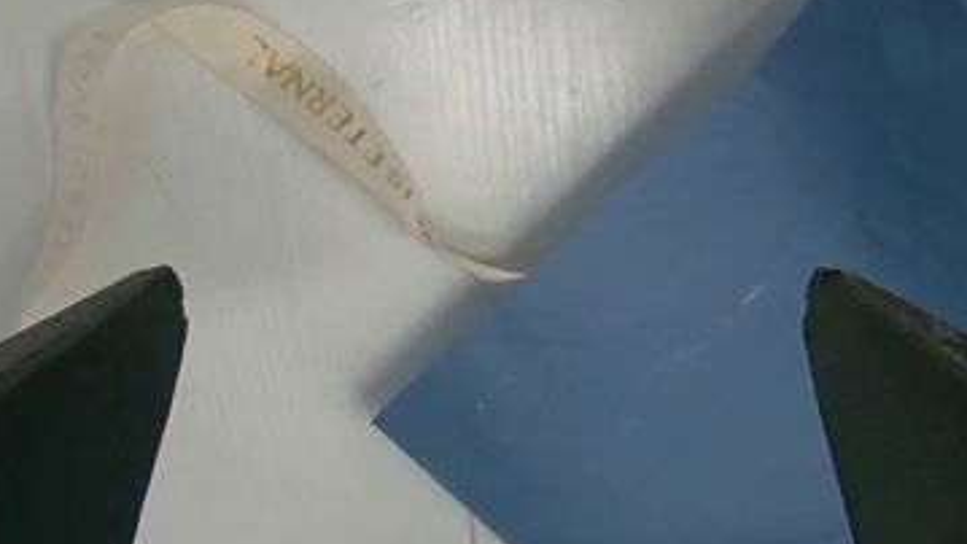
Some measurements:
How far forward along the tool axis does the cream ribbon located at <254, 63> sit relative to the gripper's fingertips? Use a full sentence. Projected onto the approach axis, the distance from the fingertips to the cream ribbon located at <254, 63> comes to 17.1 cm.
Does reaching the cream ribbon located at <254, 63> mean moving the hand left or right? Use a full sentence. The lateral correction needed for the cream ribbon located at <254, 63> is to the left.
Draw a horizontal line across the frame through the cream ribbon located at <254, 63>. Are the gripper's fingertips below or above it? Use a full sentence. In the frame, the gripper's fingertips are below the cream ribbon located at <254, 63>.
